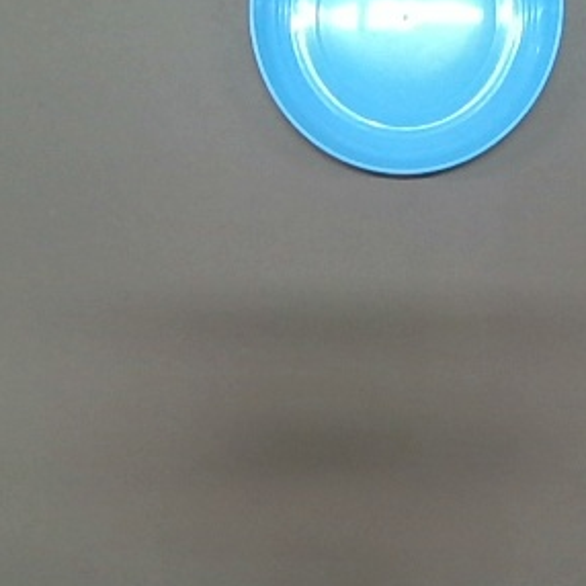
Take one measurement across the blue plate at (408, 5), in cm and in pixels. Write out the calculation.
Physical span ≈ 19.6 cm
Edge pixels: (250, 13), (562, 13)
Apparent span = 562 − 250 = 312 px
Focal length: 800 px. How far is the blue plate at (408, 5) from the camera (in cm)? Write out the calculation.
Distance from the camera = focal length × physical span ÷ apparent span = 800 × 19.6 ÷ 312 = 50.3 cm
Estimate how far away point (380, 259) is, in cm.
56.1
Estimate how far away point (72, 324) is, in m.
0.58
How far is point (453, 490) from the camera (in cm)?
60.5
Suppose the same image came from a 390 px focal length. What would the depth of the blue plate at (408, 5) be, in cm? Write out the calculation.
Distance from the camera = focal length × physical span ÷ apparent span = 390 × 19.6 ÷ 312 = 24.5 cm
